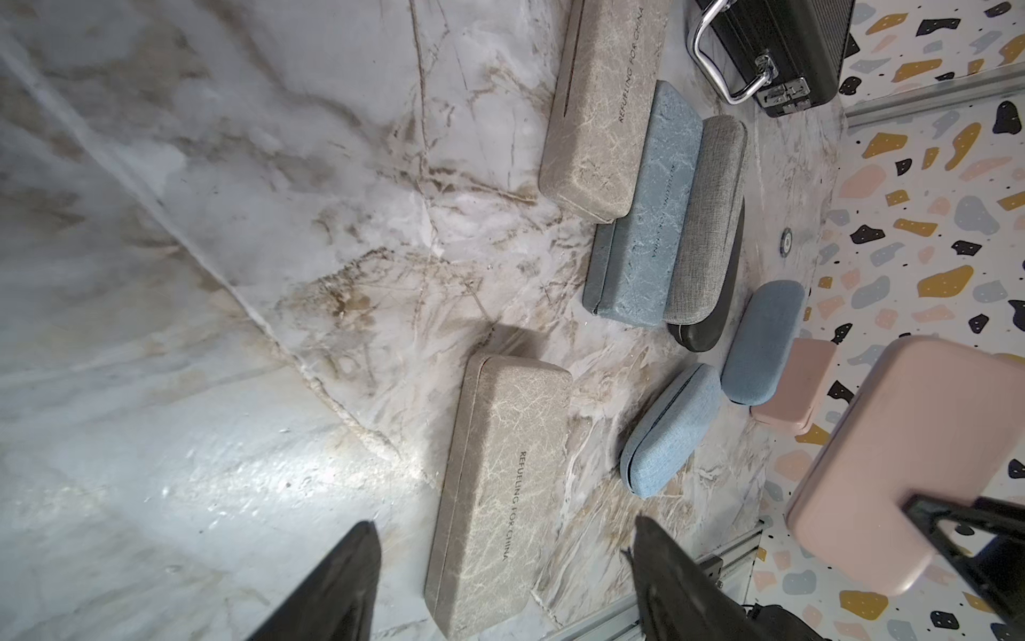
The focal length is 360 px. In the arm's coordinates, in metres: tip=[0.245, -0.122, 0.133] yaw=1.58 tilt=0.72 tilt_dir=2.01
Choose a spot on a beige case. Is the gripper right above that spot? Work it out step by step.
Beige case: at (617, 32)
Where the gripper would land: (361, 399)
Offset right in the image ≈ 0.153 m
Offset up in the image ≈ 0.193 m
Image right, in the arm's axes = (cos(yaw), sin(yaw)) = (cos(1.58), sin(1.58)) = (-0.009, 1.000)
Image up, in the arm's axes = (-sin(yaw), cos(yaw)) = (-1.000, -0.009)
Move = offset right × image right + offset up × image up = 0.153 × (-0.009, 1.000) + 0.193 × (-1.000, -0.009) = (-0.194, 0.151) m
New position = tip + move = (0.245, -0.122) + (-0.194, 0.151) = (0.051, 0.029) m
Length of the move = √((-0.194)² + 0.151²) = 0.246 m
Lined up (within 0.02 m)? 0.246 ≥ 0.02, so no
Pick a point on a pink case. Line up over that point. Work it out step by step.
Pink case: at (927, 432)
Where the gripper would land: (361, 399)
Offset right in the image ≈ 0.300 m
Offset up in the image ≈ -0.039 m
Image right, in the arm's axes = (cos(yaw), sin(yaw)) = (cos(1.58), sin(1.58)) = (-0.009, 1.000)
Image up, in the arm's axes = (-sin(yaw), cos(yaw)) = (-1.000, -0.009)
Move = offset right × image right + offset up × image up = 0.300 × (-0.009, 1.000) + (-0.039) × (-1.000, -0.009) = (0.036, 0.300) m
New position = tip + move = (0.245, -0.122) + (0.036, 0.300) = (0.281, 0.178) m
Length of the move = √(0.036² + 0.300²) = 0.302 m
Lined up already (within 0.02 m)? 0.302 ≥ 0.02, so no
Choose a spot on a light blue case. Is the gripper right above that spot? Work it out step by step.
Light blue case: at (635, 243)
Where the gripper would land: (361, 399)
Offset right in the image ≈ 0.185 m
Offset up in the image ≈ 0.076 m
Image right, in the arm's axes = (cos(yaw), sin(yaw)) = (cos(1.58), sin(1.58)) = (-0.009, 1.000)
Image up, in the arm's axes = (-sin(yaw), cos(yaw)) = (-1.000, -0.009)
Move = offset right × image right + offset up × image up = 0.185 × (-0.009, 1.000) + 0.076 × (-1.000, -0.009) = (-0.078, 0.184) m
New position = tip + move = (0.245, -0.122) + (-0.078, 0.184) = (0.167, 0.062) m
Length of the move = √((-0.078)² + 0.184²) = 0.200 m
Lined up (within 0.02 m)? 0.200 ≥ 0.02, so no
